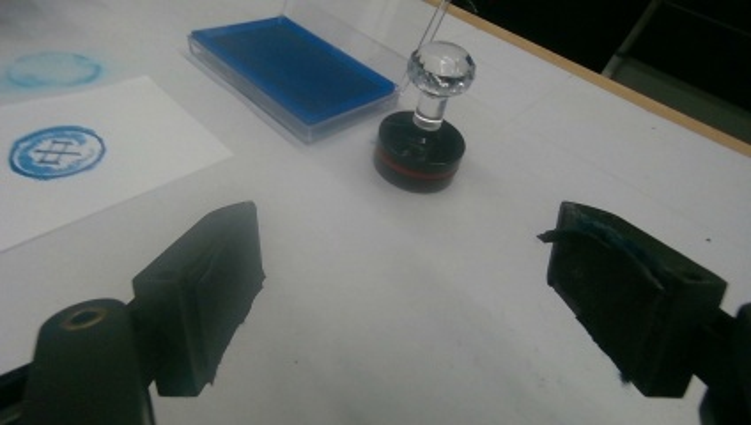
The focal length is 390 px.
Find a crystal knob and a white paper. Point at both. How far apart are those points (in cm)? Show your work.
Crystal knob: at (441, 64), depth ≈ 19.0 cm
White paper: at (158, 144), depth ≈ 21.5 cm
Offset in the image plane ≈ 15.8 cm
Depth offset = 21.5 - 19.0 = 2.5 cm
Total distance = √(offset in the image plane² + depth offset²) = √(15.8² + 2.5²) = 16.0 cm
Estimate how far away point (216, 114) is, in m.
0.244
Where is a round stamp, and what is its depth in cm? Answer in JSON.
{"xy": [55, 153], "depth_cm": 19.6}
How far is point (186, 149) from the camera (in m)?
0.216
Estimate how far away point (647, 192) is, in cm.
27.8
